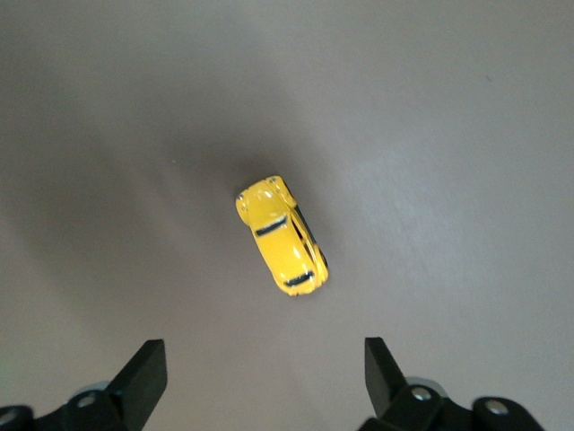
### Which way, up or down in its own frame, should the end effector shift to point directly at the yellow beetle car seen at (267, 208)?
Go up.

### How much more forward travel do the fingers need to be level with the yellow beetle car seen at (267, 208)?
I'd say 115 millimeters.

